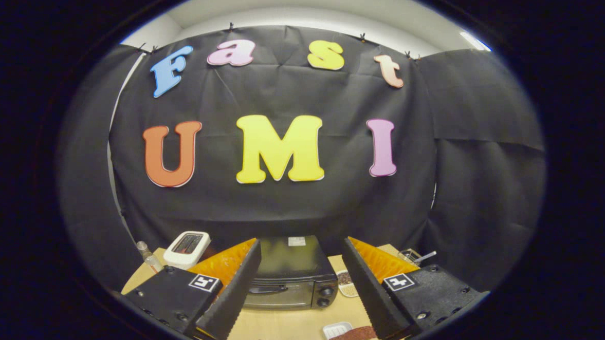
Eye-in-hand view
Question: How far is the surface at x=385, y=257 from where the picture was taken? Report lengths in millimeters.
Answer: The surface at x=385, y=257 has a depth from the camera of 94 millimeters.

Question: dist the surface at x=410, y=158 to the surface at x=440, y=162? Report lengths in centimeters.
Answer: The estimated distance from the surface at x=440, y=162 to the surface at x=410, y=158 is 23 centimeters.

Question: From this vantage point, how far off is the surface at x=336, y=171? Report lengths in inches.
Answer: In this image, the depth of the surface at x=336, y=171 is roughly 26 inches.

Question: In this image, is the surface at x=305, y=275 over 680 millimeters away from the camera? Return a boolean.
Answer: False

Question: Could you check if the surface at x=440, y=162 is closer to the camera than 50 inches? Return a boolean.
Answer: True

